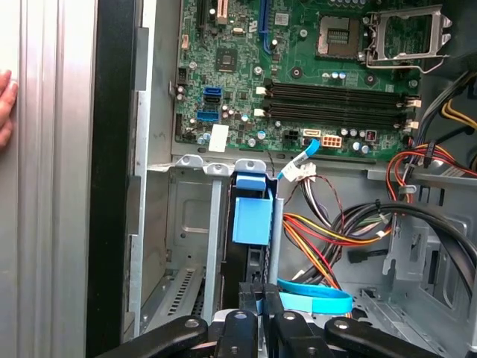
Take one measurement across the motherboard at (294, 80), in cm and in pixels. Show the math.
Actual span ≈ 24.5 cm
Endpoints: (177, 80), (419, 80)
Span in the image = 419 - 177 = 242 px
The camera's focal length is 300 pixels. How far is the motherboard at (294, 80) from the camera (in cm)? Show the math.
Distance = focal length × actual span / span in the image = 300 × 24.5 / 242 = 30.4 cm
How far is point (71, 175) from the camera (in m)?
0.329
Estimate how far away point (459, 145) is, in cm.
31.1
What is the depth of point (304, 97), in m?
0.294
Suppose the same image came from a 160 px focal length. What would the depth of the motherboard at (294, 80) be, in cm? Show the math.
Distance = focal length × actual span / span in the image = 160 × 24.5 / 242 = 16.2 cm
